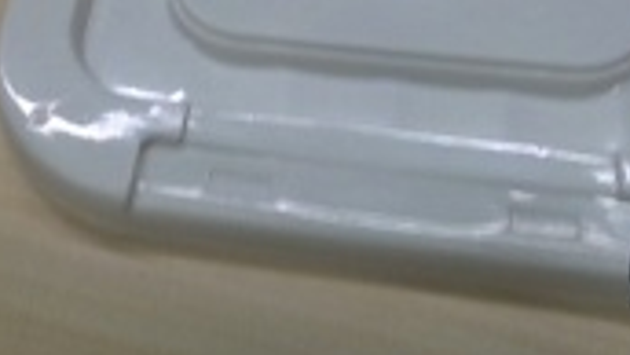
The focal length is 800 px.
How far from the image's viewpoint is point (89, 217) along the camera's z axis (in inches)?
6.14

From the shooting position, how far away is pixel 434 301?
15.4 centimetres

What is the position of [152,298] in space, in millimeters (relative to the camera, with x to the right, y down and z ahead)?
(-31, 23, 151)

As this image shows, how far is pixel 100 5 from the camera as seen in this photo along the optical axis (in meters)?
0.17

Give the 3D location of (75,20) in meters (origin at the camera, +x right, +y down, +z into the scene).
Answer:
(-0.052, -0.034, 0.165)

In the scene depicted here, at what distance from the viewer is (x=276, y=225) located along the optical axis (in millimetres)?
150

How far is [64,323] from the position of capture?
0.15 m

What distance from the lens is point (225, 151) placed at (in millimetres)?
155

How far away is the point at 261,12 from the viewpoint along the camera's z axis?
17.2 cm

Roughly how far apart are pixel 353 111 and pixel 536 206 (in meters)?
0.04

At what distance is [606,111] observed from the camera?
0.17 m

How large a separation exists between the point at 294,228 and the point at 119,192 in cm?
3.4

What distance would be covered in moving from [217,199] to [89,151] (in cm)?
2.7

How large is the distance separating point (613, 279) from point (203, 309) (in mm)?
71

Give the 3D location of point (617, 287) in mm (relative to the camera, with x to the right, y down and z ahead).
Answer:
(50, 18, 151)

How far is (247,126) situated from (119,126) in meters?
0.03

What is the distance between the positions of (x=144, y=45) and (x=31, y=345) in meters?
0.07

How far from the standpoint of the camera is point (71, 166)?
15.0 centimetres
